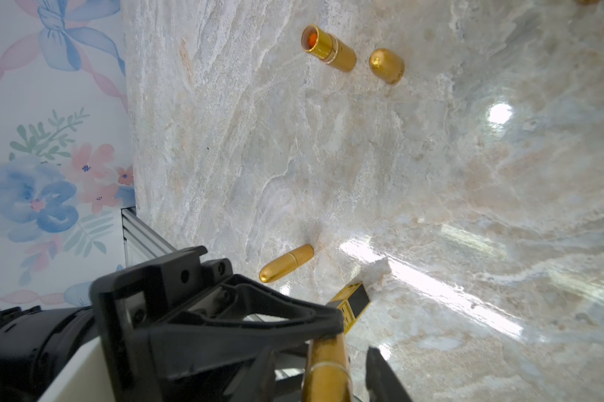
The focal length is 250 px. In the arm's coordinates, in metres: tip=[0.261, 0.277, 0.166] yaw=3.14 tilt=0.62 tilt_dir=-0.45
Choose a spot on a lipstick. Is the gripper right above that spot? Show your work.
Lipstick: at (325, 392)
Where the gripper would land: (421, 246)
Error right in the picture ≈ 0.008 m (as if seen from straight overhead; perspective puts the point's pixel left of the landing spot)
Error up in the picture ≈ 0.000 m
Picture right, in the arm's axes = (cos(yaw), sin(yaw)) = (cos(3.14), sin(3.14)) = (-1.000, 0.002)
Picture up, in the arm's axes = (-sin(yaw), cos(yaw)) = (-0.002, -1.000)
Move = error right × picture right + error up × picture up = 0.008 × (-1.000, 0.002) + 0.000 × (-0.002, -1.000) = (-0.008, 0.000) m
Goal = tip + move = (0.261, 0.277) + (-0.008, 0.000) = (0.253, 0.277) m
Distance to move = √((-0.008)² + 0.000²) = 0.008 m
Lined up (within 0.02 m)? 0.008 < 0.02, so yes
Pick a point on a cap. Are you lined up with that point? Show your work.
Cap: at (387, 66)
Where the gripper would land: (421, 246)
Error right in the picture ≈ -0.027 m
Error up in the picture ≈ 0.133 m
Picture right, in the arm's axes = (cos(yaw), sin(yaw)) = (cos(3.14), sin(3.14)) = (-1.000, 0.002)
Picture up, in the arm's axes = (-sin(yaw), cos(yaw)) = (-0.002, -1.000)
Move = error right × picture right + error up × picture up = -0.027 × (-1.000, 0.002) + 0.133 × (-0.002, -1.000) = (0.027, -0.133) m
Goal = tip + move = (0.261, 0.277) + (0.027, -0.133) = (0.288, 0.144) m
Distance to move = √(0.027² + (-0.133)²) = 0.136 m
Lined up (within 0.02 m)? 0.136 ≥ 0.02, so no
